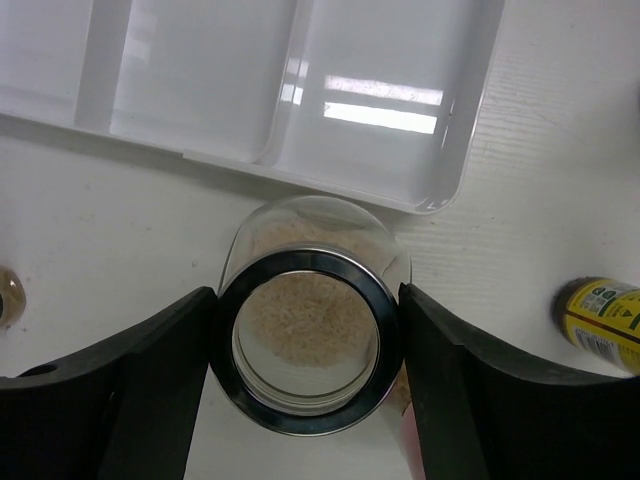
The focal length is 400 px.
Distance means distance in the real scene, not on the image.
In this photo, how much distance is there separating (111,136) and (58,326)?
0.12m

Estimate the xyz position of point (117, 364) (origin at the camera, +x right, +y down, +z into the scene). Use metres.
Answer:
(-0.040, 0.024, 0.077)

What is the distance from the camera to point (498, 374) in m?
0.07

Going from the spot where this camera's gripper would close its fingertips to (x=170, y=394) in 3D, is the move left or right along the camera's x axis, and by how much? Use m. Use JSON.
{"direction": "left", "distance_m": 0.032}

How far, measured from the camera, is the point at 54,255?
0.24 m

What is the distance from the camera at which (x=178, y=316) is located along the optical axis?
0.11 metres

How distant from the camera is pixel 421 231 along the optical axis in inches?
9.21

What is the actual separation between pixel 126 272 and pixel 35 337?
0.237 feet

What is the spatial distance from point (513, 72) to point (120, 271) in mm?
259

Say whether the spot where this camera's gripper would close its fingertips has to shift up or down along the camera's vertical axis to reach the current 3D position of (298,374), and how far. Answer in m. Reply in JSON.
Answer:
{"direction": "down", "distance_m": 0.026}

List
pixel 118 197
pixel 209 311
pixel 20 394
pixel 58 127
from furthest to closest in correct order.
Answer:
pixel 118 197 → pixel 58 127 → pixel 209 311 → pixel 20 394

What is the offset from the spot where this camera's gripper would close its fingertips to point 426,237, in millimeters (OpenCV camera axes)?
(67, -22, 85)

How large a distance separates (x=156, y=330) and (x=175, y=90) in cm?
17.2

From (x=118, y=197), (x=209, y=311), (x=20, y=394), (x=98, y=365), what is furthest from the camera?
(x=118, y=197)

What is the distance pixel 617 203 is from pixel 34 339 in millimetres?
364

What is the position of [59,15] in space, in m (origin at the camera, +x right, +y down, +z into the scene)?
(-0.149, -0.129, 0.222)

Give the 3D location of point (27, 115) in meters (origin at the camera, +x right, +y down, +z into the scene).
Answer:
(-0.162, -0.070, 0.215)

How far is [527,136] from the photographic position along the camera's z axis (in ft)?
0.75

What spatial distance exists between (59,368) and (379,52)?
215 mm

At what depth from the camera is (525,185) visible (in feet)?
0.76

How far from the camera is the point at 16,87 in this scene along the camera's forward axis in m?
0.23

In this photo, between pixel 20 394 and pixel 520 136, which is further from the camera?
pixel 520 136

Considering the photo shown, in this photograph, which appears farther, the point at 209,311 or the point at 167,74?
the point at 167,74

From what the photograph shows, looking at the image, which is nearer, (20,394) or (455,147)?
(20,394)

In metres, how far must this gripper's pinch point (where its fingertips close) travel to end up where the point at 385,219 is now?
0.10

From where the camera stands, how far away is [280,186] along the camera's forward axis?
0.23m

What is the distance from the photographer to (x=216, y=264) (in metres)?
0.24
